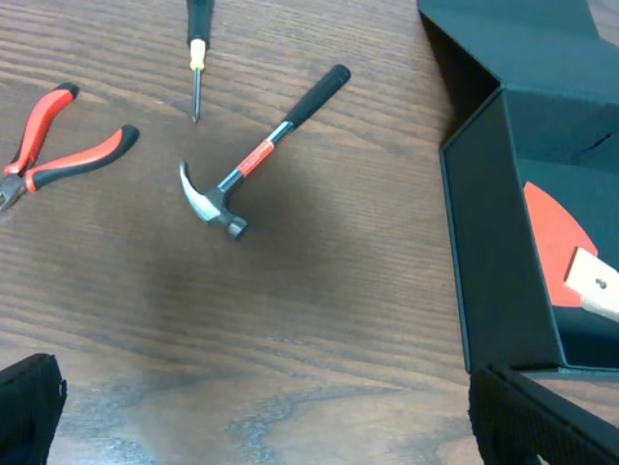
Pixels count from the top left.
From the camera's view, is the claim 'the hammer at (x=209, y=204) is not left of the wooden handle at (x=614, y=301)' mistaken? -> yes
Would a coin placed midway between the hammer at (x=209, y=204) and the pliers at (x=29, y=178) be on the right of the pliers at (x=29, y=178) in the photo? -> yes
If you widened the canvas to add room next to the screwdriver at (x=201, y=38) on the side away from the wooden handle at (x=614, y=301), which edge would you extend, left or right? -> left
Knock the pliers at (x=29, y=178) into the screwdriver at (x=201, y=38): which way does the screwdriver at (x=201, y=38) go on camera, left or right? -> right
